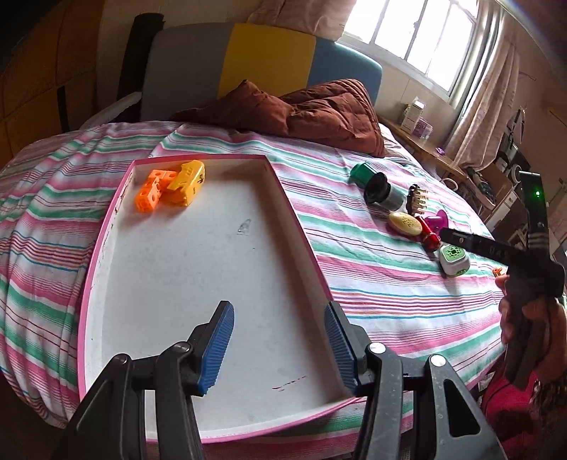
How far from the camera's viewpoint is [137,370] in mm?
63

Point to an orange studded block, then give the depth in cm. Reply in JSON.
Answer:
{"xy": [152, 189], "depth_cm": 20.6}

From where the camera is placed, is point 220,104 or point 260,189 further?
point 220,104

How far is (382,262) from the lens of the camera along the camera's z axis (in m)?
0.25

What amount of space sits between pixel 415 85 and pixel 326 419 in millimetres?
1754

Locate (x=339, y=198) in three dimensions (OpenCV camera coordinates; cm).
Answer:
(9.4, -7.5, 32.4)

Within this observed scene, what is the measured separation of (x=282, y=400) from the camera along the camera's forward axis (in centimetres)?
12.8

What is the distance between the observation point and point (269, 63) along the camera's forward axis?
0.69 metres

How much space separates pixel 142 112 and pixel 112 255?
98.3cm

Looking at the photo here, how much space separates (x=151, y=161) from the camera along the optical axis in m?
0.24

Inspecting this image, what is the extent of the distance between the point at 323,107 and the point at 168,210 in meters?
0.49

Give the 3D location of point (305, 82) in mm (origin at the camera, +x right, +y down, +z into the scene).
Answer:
(118, -730, 761)

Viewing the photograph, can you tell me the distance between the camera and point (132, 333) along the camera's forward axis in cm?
13.1

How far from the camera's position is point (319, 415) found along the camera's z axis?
0.10 m

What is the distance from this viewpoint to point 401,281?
9.47 inches

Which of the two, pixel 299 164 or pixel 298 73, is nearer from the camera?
pixel 299 164

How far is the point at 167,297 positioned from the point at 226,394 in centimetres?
9.1

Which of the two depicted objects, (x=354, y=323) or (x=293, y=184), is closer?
(x=354, y=323)
